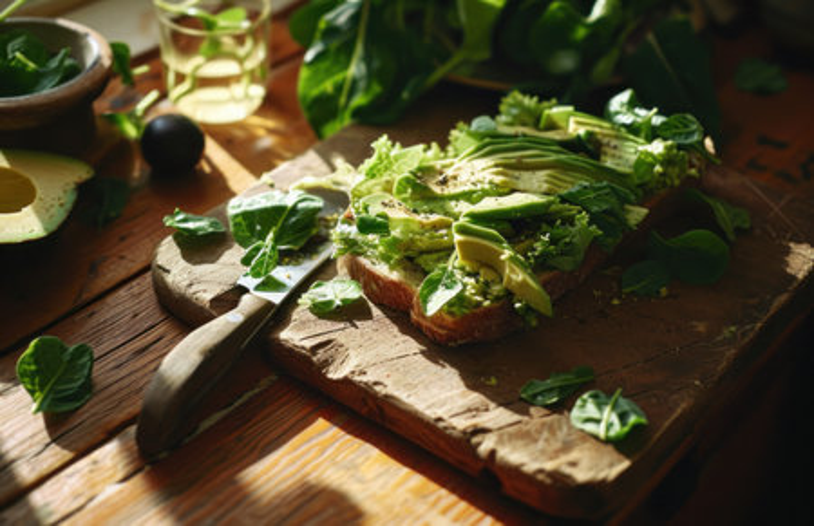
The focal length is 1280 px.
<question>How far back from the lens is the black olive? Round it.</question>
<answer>69 cm.</answer>
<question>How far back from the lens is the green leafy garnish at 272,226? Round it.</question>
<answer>63 cm.</answer>
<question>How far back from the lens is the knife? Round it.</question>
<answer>56 cm.</answer>
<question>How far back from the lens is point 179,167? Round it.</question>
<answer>70 cm.</answer>
